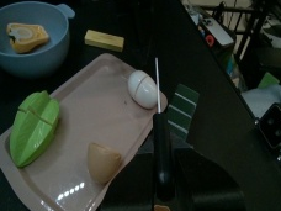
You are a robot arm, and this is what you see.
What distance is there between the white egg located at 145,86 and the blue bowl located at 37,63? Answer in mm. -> around 188 mm
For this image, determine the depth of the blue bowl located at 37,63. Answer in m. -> around 0.328 m
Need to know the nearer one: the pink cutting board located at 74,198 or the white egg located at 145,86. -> the pink cutting board
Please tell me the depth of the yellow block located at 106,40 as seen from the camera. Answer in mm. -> around 448 mm
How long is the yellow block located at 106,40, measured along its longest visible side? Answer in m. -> around 0.085 m
